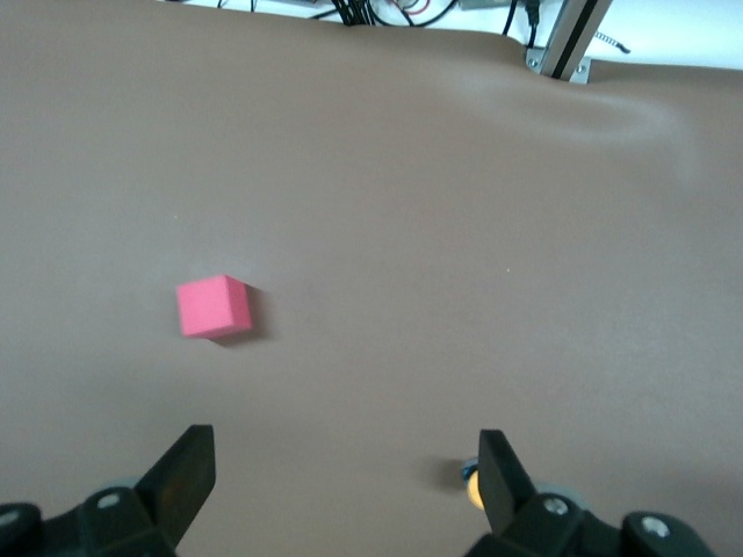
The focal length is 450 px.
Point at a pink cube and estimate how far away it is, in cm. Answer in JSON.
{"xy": [213, 304], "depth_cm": 50.3}
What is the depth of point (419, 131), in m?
0.57
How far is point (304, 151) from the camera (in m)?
0.59
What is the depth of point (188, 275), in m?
0.57
